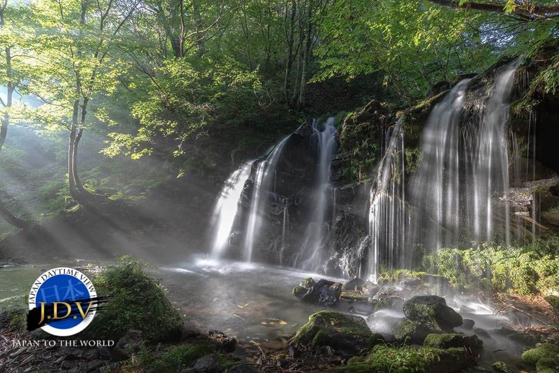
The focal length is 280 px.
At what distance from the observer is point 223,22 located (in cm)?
1661

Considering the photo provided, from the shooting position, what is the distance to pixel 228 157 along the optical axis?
15992mm

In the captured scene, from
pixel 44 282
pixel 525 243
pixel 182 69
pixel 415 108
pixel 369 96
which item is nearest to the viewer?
pixel 44 282

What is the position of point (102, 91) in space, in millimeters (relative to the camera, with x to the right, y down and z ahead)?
(-9880, -5280, 15469)

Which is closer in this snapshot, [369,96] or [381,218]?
[381,218]

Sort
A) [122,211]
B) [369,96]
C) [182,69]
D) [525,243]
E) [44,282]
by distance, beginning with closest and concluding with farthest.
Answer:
[44,282]
[525,243]
[182,69]
[122,211]
[369,96]

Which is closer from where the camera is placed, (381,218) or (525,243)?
(525,243)

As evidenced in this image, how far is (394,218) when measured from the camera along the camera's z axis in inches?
380

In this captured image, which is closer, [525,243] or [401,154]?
[525,243]

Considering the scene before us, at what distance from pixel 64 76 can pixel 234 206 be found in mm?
8695

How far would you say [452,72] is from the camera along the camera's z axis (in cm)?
1539

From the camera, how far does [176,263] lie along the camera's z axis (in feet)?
39.9

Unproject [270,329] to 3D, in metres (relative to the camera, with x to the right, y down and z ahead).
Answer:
(-0.17, 2.90, 5.62)

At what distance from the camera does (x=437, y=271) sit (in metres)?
8.47

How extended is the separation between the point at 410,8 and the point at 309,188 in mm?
7887

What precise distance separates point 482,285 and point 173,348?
305 inches

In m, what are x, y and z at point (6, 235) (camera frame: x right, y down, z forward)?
(-11.89, 2.13, 12.07)

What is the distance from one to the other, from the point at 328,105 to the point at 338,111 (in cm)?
89

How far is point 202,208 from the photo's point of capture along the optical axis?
15422 millimetres

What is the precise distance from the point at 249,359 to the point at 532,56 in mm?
9375

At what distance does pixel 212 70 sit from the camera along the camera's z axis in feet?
42.8

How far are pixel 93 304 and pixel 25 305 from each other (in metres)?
1.65

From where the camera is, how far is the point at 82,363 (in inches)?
142
